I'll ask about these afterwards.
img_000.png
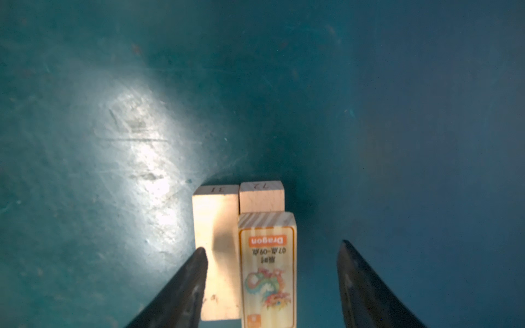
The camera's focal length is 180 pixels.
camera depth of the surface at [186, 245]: 11.9 cm.
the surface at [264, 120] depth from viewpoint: 10.8 cm.
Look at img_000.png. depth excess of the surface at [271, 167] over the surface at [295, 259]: 2.0 cm.
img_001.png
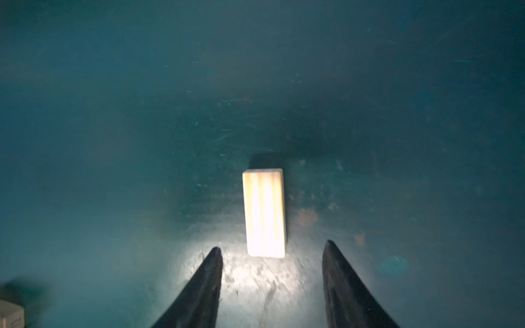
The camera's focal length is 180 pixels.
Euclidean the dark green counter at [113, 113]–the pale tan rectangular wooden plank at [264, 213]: 16.5 cm.
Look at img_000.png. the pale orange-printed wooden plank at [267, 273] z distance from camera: 9.3 cm.
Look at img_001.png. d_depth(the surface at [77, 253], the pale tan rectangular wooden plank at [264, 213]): 5.9 cm.
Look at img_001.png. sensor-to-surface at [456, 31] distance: 11.7 cm.
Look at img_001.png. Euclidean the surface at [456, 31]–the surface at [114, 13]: 26.8 cm.
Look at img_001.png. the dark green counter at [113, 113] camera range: 17.3 cm.
